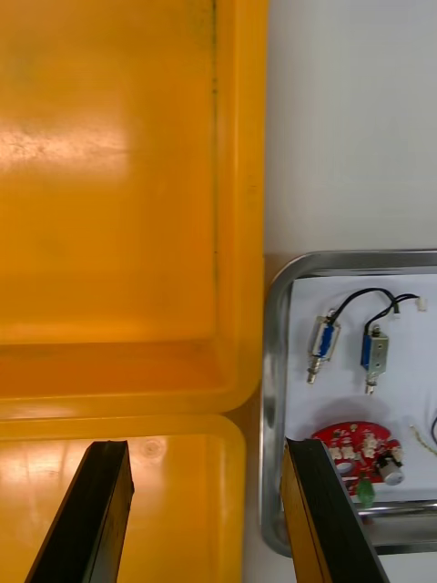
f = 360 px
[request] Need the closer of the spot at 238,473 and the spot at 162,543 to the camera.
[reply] the spot at 238,473
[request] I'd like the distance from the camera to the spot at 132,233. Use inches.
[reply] 9.8in
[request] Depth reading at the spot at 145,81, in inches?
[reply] 9.0in
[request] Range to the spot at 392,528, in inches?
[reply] 12.0in
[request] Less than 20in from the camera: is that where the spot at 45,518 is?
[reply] yes
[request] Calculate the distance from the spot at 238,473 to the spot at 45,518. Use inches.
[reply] 7.6in
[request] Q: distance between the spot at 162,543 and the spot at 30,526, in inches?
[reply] 4.5in
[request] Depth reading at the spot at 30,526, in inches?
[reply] 11.8in
